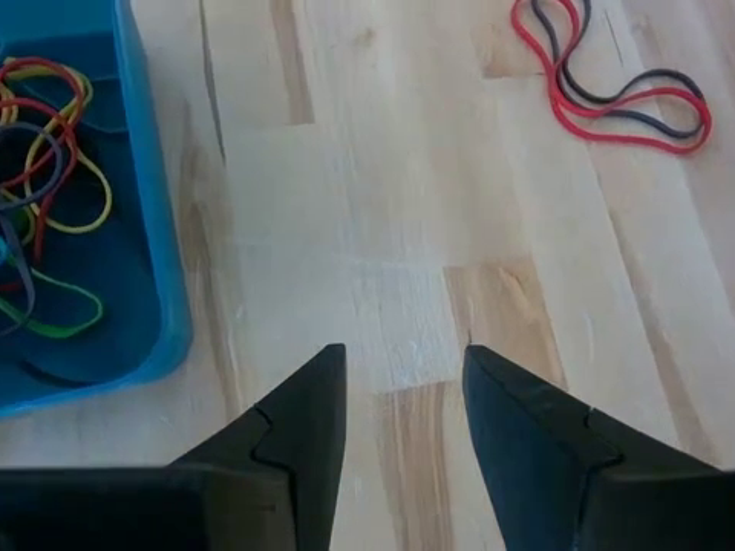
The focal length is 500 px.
the spot at column 553, row 346 distance from lens = 22 cm
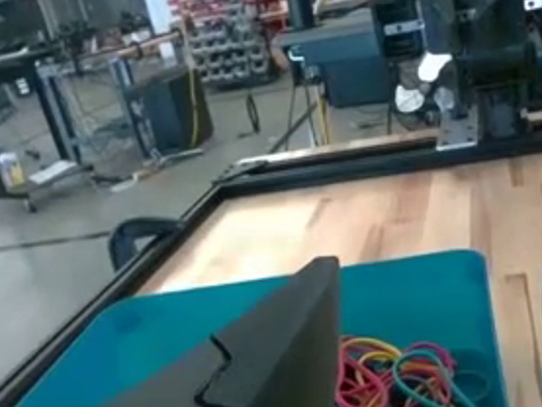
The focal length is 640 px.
the spot at column 147, row 341 distance from lens = 46 cm
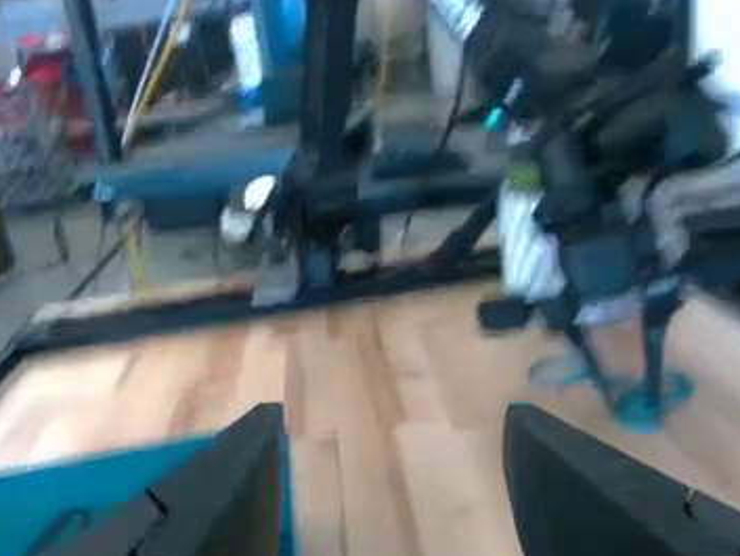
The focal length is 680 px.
the spot at column 160, row 179 distance from lens = 115 cm
